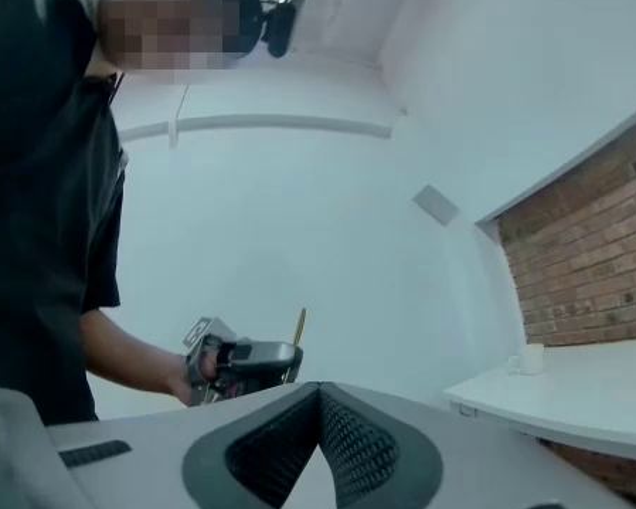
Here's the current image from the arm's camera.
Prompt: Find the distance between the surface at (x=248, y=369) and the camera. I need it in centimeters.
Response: Approximately 21 centimeters

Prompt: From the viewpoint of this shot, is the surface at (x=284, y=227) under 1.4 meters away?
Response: Yes

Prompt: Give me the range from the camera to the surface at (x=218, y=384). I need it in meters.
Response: Approximately 0.22 meters

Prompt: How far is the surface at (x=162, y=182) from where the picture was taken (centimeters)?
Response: Approximately 90 centimeters

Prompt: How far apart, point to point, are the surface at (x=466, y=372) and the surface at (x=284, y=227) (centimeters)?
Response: Approximately 106 centimeters

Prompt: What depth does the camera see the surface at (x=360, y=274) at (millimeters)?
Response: Approximately 877 millimeters

